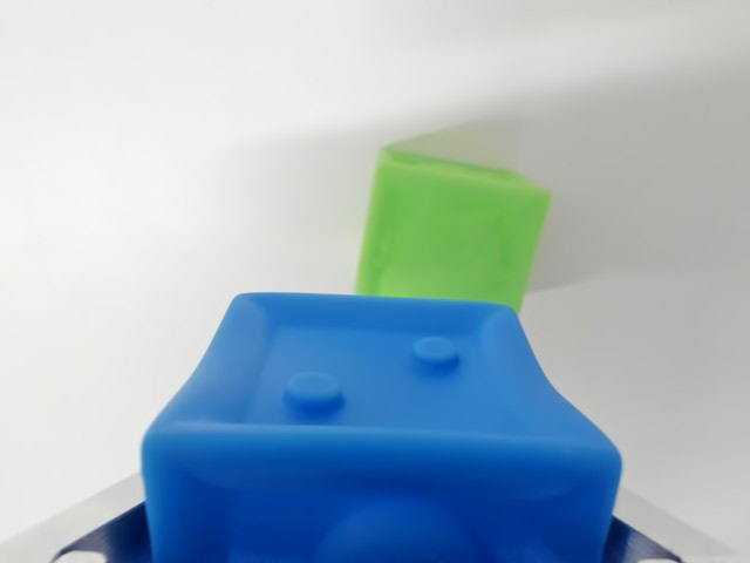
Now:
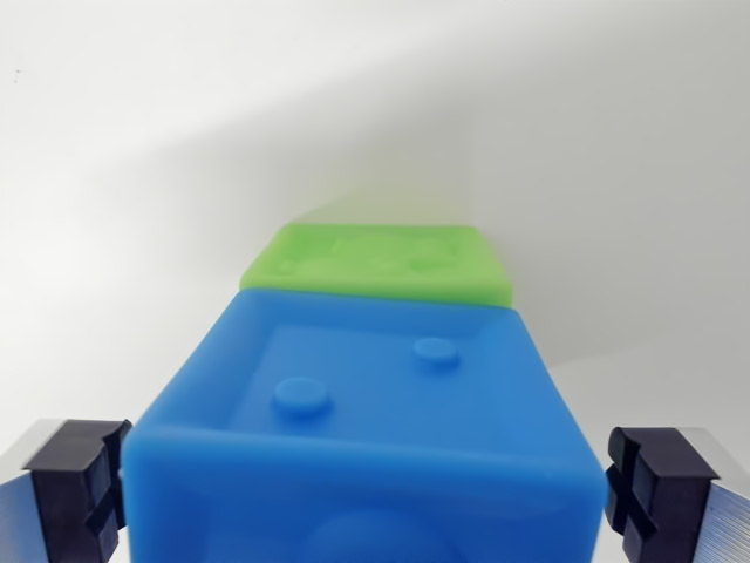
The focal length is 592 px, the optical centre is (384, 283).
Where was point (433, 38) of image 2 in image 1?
[511, 32]
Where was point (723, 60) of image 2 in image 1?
[704, 84]
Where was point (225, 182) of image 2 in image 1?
[345, 108]
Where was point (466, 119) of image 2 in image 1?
[524, 93]
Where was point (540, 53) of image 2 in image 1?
[583, 56]
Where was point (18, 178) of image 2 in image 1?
[195, 79]
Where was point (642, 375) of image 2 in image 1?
[612, 303]
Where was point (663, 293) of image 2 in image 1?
[637, 244]
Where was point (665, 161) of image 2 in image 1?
[653, 148]
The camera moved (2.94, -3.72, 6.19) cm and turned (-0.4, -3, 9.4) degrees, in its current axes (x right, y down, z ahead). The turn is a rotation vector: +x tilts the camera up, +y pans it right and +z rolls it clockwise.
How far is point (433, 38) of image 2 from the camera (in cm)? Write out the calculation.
Same point in image 1: (511, 32)
Lens distortion: small
Corrected for the turn = (511, 32) rotated by (0.4, 3, -9.4) degrees = (500, 4)
Disparity in x = 500 − 433 = 67 px
Pixels from centre = 500 − 384 = 116 px
Depth = (focal length × move right − pixels from centre × move ahead) / disparity = (592 × 2.94 − 116 × 6.19) / 67 = (1740.48 − 718.04) / 67 = 1022.44 / 67 = 15.3 cm
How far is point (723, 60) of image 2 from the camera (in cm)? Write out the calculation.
Same point in image 1: (704, 84)
Lens distortion: small
Corrected for the turn = (704, 84) rotated by (0.4, 3, -9.4) degrees = (707, 20)
Disparity in y = 20 − 60 = -40 px
Pixels from centre = 20 − 283 = -263 px
Depth = (focal length × move down − pixels from centre × move ahead) / disparity = (592 × (-3.72) − (-263) × 6.19) / (-40) = (-2202.24 − (-1627.97)) / (-40) = -574.27 / (-40) = 14.4 cm
